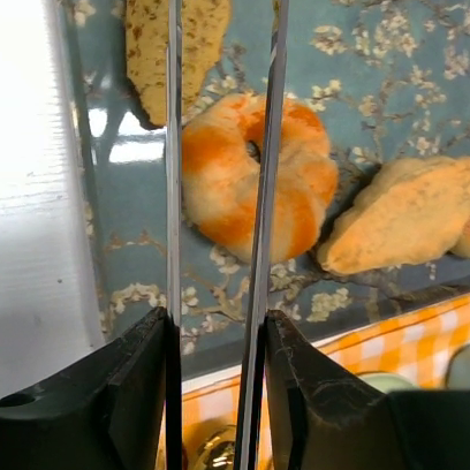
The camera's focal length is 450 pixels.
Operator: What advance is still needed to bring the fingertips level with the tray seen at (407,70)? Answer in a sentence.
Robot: Along the tool axis, the tray seen at (407,70) sits beyond the tool tip by 28.4 cm.
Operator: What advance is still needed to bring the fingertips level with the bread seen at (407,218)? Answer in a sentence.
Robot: Along the tool axis, the bread seen at (407,218) sits beyond the tool tip by 15.8 cm.
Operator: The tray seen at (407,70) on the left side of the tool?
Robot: No
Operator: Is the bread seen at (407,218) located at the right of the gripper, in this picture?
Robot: Yes
